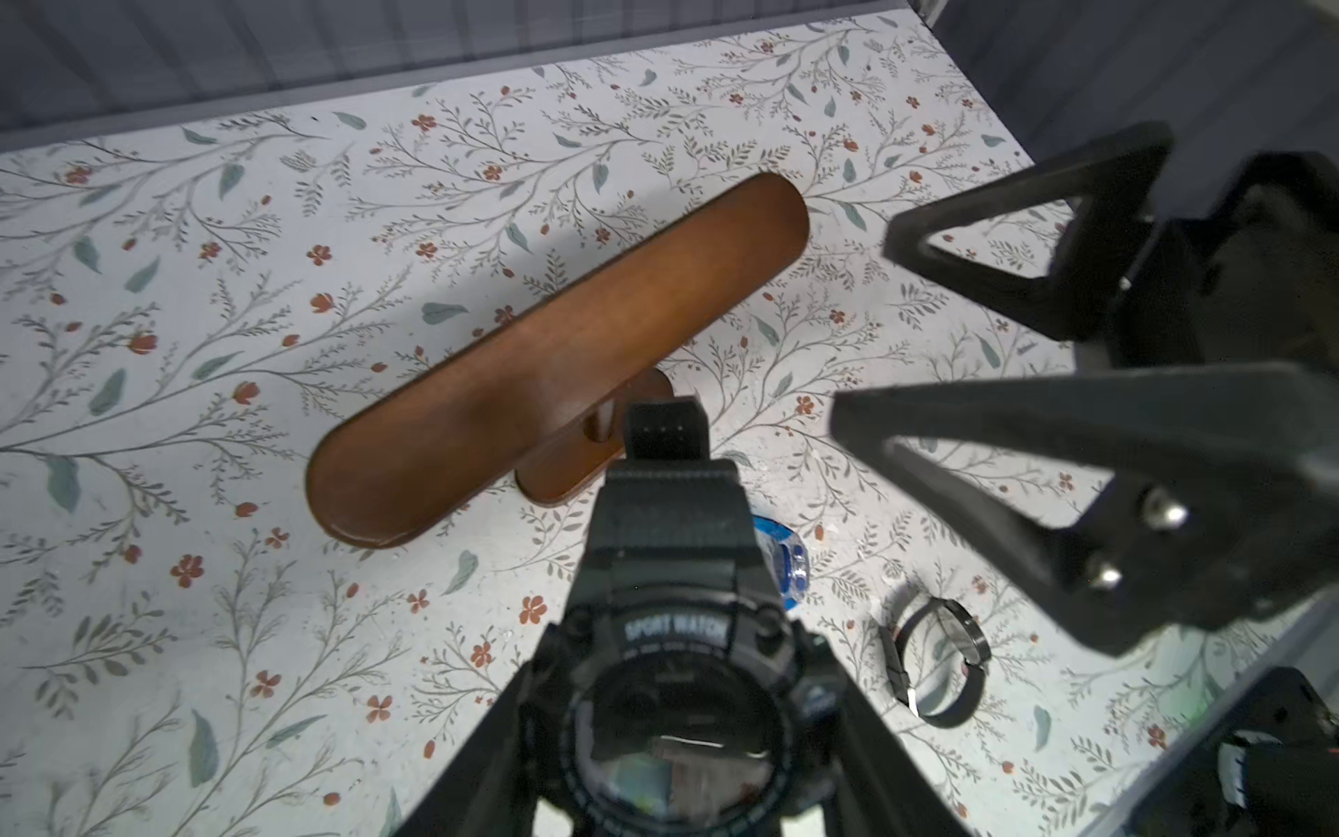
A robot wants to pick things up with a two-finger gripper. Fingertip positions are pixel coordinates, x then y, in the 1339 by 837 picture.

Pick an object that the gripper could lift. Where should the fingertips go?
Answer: [[575, 271], [653, 442]]

